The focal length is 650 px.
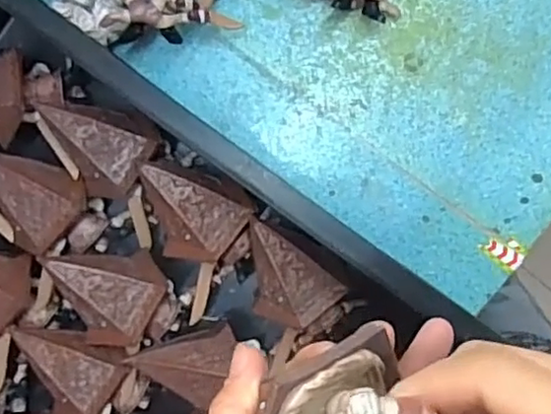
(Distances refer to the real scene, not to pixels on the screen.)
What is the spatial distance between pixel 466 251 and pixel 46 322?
297mm

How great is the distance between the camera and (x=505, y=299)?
79.1cm

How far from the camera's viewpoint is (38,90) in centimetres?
44.0

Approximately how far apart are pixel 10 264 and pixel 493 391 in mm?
350

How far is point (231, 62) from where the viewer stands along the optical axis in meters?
0.464

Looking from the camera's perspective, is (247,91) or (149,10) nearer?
(149,10)

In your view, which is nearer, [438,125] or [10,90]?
[10,90]

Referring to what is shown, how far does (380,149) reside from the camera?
461mm

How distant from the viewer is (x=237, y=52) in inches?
18.21

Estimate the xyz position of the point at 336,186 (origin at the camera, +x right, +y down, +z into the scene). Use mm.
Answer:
(45, -15, 467)

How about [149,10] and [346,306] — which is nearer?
[149,10]

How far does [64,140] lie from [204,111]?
0.098 metres

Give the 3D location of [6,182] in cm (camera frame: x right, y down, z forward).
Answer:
(-16.7, -1.5, 42.2)

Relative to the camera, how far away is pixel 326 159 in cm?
46.5

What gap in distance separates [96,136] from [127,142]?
2.0 centimetres

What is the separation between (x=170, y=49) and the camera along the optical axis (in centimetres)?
46.5

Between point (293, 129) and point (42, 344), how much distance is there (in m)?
0.218

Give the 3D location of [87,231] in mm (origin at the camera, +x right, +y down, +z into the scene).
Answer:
(-125, 16, 447)

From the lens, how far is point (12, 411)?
0.472 meters

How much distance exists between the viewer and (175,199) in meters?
0.411

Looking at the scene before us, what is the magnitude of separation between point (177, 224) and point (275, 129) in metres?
0.103
